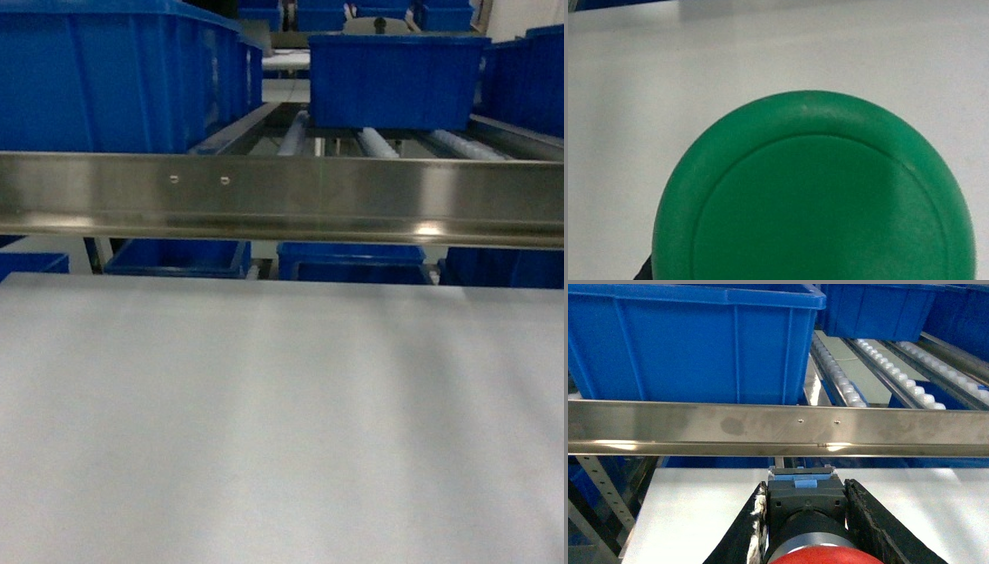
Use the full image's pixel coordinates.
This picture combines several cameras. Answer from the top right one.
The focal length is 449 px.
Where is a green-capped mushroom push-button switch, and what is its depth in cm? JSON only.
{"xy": [814, 225], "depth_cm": 6.3}
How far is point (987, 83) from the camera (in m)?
0.375
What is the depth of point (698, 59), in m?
0.411
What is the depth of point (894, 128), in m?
0.063
